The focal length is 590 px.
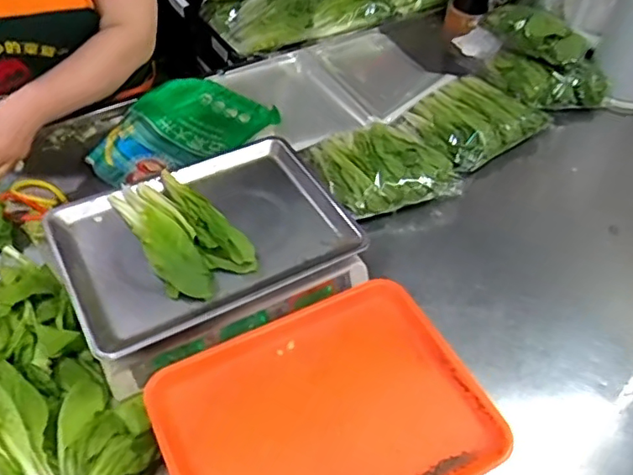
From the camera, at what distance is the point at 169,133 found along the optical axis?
100.6 cm

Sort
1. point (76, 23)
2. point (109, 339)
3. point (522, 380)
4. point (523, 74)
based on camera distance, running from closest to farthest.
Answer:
1. point (109, 339)
2. point (522, 380)
3. point (76, 23)
4. point (523, 74)

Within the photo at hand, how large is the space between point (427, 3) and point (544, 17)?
229 mm

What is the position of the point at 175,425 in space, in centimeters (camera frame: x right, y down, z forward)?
(-13.3, 17.9, 56.0)

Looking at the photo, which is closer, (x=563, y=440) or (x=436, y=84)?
(x=563, y=440)

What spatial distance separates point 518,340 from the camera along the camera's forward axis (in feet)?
2.490

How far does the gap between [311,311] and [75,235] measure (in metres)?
0.315

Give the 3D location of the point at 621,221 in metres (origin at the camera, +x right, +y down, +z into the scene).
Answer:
(0.462, -0.025, 0.893)

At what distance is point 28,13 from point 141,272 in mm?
429

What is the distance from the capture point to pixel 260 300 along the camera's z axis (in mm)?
698

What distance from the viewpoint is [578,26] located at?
3.546 ft

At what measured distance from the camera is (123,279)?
0.703 m

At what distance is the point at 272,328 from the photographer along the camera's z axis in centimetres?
64.5

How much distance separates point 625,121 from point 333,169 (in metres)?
0.561

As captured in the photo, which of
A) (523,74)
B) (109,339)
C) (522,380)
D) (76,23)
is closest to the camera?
(109,339)

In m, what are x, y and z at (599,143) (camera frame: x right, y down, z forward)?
(0.508, -0.169, 1.059)

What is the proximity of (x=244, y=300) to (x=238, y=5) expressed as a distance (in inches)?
30.49

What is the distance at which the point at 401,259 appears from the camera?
33.63 inches

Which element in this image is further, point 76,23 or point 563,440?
point 76,23

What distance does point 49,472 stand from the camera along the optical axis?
0.586 metres

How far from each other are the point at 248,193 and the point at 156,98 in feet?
1.170

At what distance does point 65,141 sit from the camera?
99.0 centimetres

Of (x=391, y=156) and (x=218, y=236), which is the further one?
(x=391, y=156)
